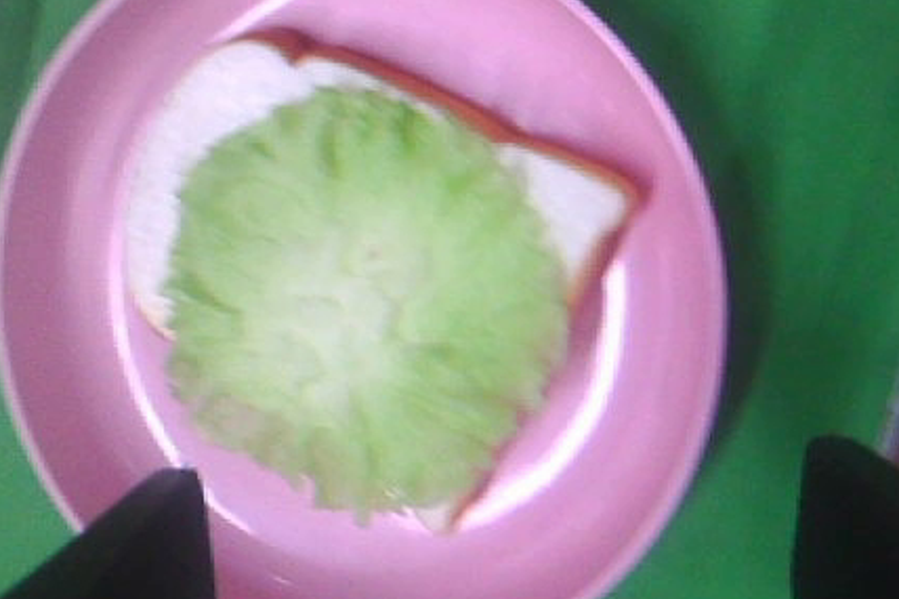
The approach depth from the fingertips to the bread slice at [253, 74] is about 0.180 metres.
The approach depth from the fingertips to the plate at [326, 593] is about 0.152 metres.
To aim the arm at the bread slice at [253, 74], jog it 0.058 metres to the left and 0.017 metres up.
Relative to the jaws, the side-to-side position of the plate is 0.042 metres to the left.
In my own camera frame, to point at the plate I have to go down.
